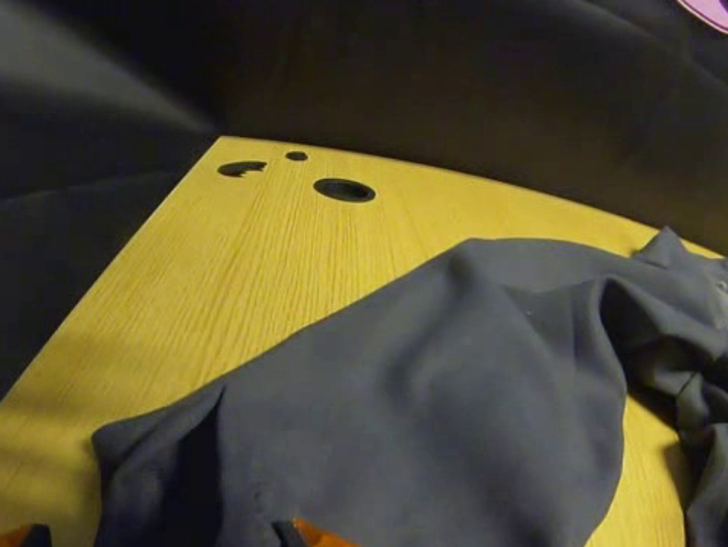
**When you look at this photo, can you tell me which of the two, the spot at pixel 63,138 or the spot at pixel 293,313, is positioned farther away from the camera that took it?**
The spot at pixel 63,138 is more distant.

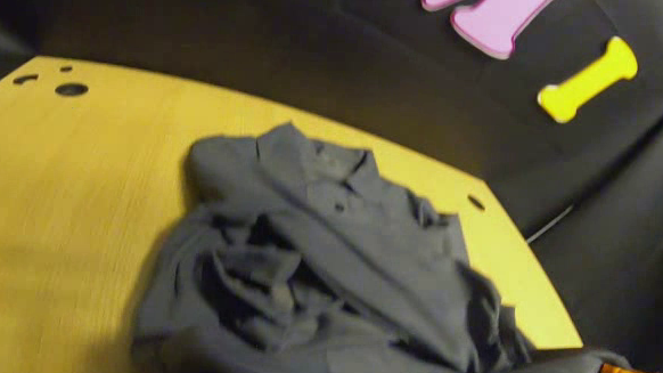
**When you look at this photo, can you tell me which of the two, the spot at pixel 351,73 or the spot at pixel 459,209, is positioned farther away from the camera that took it?**
The spot at pixel 459,209 is more distant.

